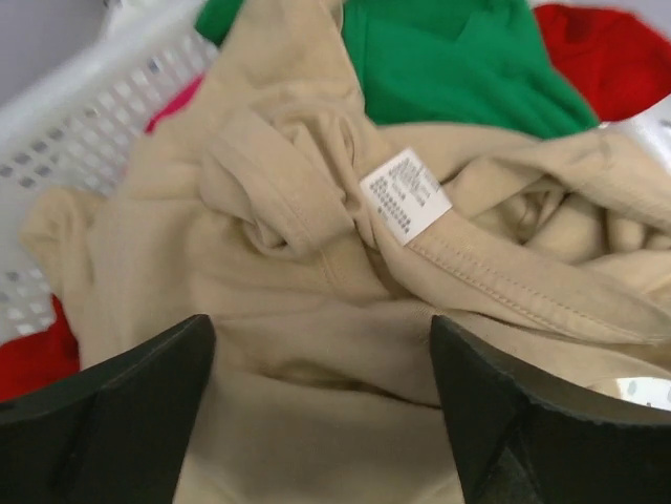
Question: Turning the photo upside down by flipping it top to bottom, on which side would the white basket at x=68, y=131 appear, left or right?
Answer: left

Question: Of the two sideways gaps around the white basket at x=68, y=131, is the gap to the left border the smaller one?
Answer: yes

